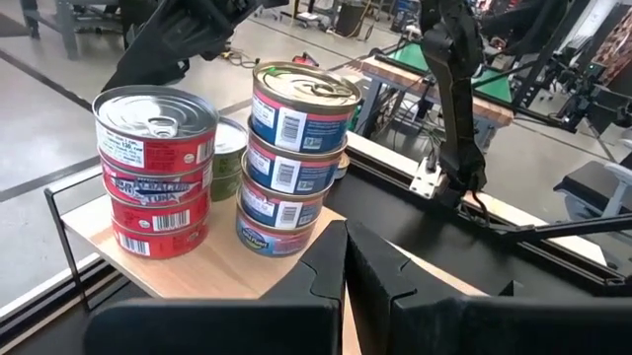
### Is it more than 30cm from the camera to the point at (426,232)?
Yes

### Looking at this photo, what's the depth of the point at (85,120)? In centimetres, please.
218cm

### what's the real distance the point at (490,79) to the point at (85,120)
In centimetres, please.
258cm

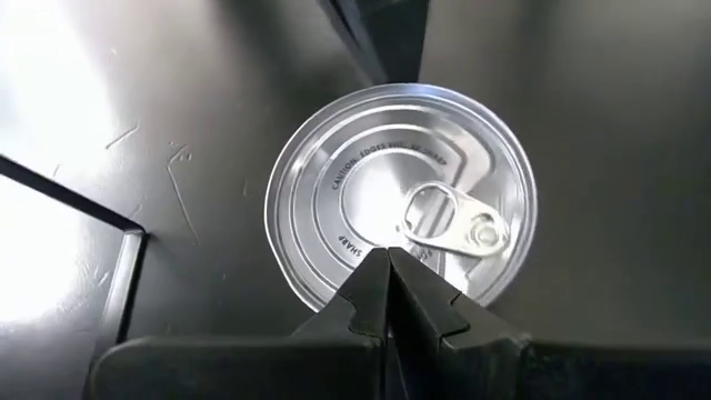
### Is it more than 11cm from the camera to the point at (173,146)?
Yes

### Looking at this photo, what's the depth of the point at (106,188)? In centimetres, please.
17cm

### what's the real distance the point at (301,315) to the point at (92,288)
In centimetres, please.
9cm

